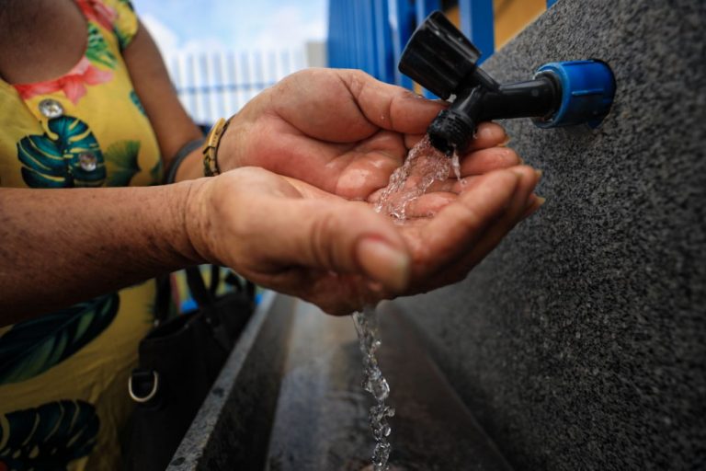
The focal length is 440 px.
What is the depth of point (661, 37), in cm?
15.4
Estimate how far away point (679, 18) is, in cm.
14.7
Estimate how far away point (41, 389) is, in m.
0.251
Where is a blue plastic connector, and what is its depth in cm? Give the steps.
Position in the image: (580, 92)
Opposite edges: (552, 127), (604, 63)
Apparent size = √((604 − 552)² + (127 − 63)²) = 82 px
Real size ≈ 3.4 cm
Depth = focal length × real size ÷ apparent size = 440 × 3.4 ÷ 82 = 18.2 cm
